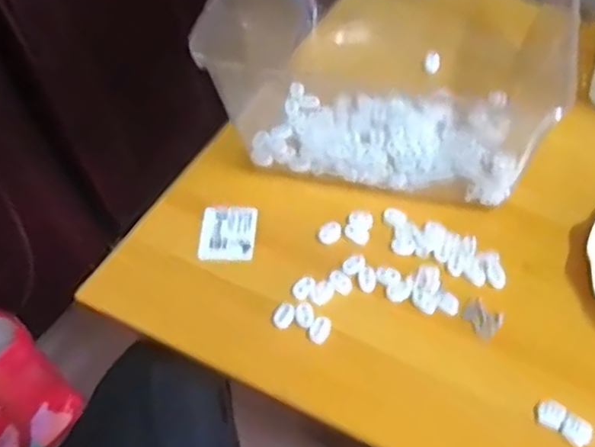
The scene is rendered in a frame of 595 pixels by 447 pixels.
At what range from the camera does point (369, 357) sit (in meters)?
0.535

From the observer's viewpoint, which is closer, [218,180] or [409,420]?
[409,420]

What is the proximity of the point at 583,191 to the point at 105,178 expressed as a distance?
74.3cm

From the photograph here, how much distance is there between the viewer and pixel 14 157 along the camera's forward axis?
3.097 feet

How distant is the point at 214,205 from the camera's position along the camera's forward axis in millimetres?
603

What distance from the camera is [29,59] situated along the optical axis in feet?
2.973

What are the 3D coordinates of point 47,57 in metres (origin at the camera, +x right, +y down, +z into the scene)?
(-0.325, -0.211, 0.926)

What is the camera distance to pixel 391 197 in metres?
0.583

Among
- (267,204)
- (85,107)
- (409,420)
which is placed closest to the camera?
(409,420)

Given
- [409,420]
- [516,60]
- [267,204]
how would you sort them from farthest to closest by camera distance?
[516,60]
[267,204]
[409,420]

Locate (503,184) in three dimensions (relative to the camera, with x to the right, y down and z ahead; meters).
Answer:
(0.193, -0.035, 0.559)

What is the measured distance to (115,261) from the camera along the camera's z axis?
1.888ft

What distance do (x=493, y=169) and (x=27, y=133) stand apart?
26.31 inches

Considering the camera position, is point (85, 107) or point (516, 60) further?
point (85, 107)

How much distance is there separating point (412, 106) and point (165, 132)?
1.954 ft

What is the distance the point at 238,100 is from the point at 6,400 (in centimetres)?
52.3

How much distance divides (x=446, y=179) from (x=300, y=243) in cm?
15.6

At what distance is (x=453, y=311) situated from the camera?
0.512m

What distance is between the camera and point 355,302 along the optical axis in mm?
531

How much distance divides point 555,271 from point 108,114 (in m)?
0.765

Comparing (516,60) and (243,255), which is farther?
(516,60)

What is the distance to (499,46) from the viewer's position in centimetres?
69.7

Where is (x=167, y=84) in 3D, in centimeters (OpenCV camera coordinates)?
(-20.5, -22.0, 110.7)
